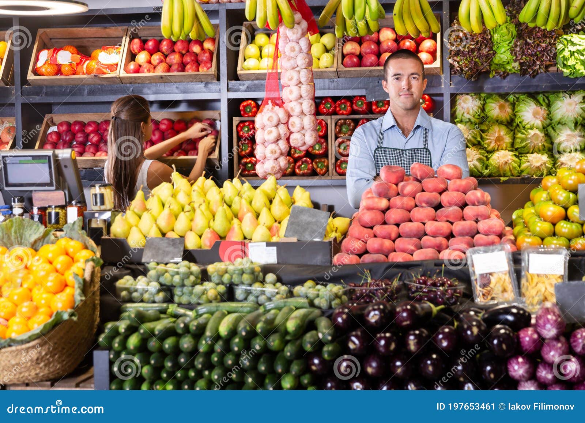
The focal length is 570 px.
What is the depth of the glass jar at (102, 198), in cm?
272.9
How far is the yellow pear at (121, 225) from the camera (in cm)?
242.4
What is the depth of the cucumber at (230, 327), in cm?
163.8
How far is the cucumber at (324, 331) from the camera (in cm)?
159.0
